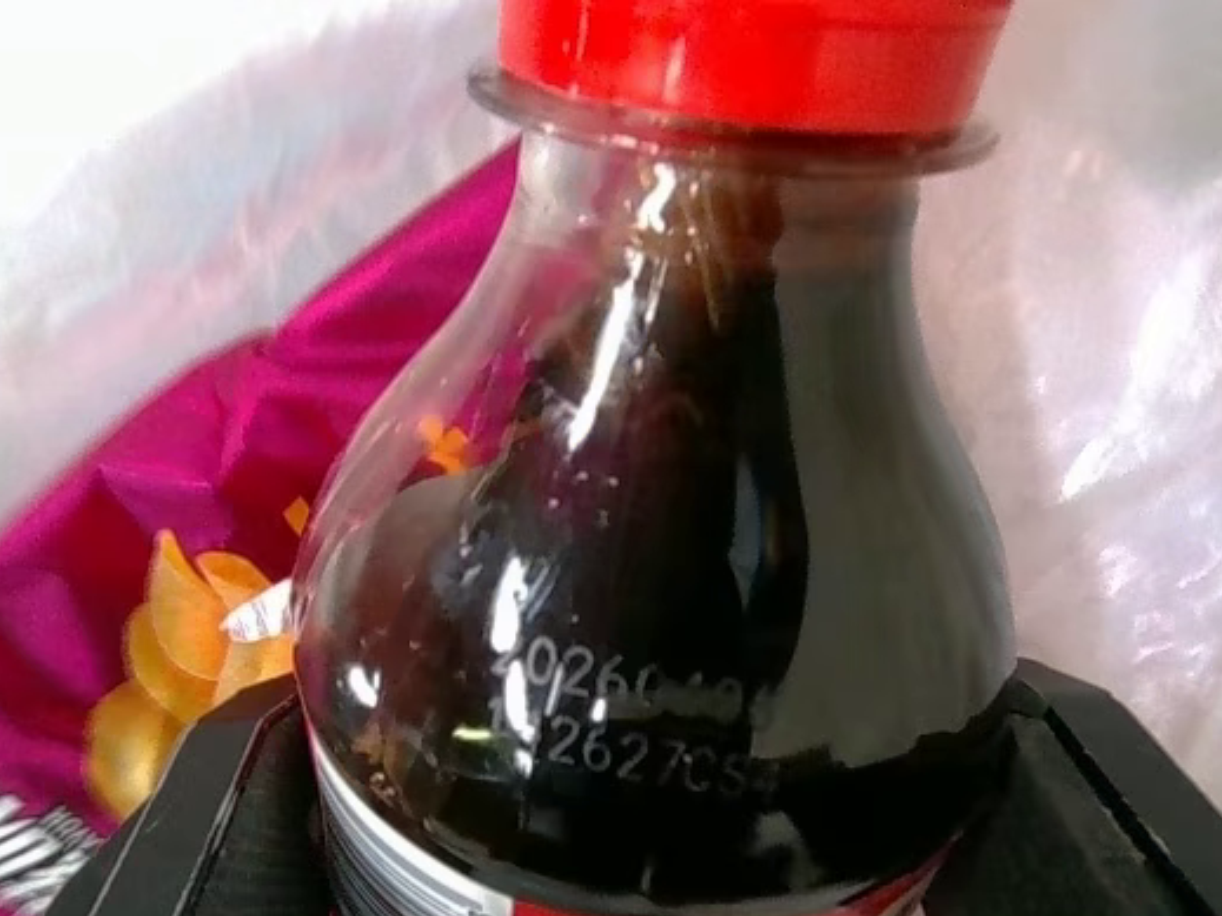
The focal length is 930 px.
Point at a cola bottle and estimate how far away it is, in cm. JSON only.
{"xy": [672, 387], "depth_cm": 6.1}
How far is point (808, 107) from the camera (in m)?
0.05
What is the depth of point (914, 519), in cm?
6.5
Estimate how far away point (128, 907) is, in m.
0.06
